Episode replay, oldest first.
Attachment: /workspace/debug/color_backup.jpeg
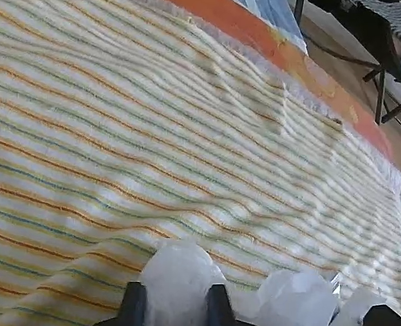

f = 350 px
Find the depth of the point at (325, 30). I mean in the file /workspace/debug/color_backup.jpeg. 63.3 inches
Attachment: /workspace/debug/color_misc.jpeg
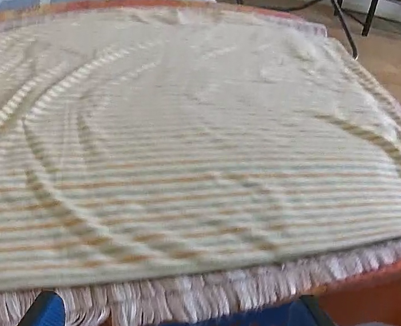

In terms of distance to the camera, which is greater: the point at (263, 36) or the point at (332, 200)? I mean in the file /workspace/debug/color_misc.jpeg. the point at (263, 36)
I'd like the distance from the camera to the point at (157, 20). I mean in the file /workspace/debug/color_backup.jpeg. 8.3 inches
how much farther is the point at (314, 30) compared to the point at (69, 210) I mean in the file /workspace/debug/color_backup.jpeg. 56.2 inches
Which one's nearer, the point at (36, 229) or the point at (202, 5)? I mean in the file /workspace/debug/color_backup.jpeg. the point at (36, 229)
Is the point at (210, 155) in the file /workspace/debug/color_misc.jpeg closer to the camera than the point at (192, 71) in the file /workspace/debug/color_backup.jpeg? no
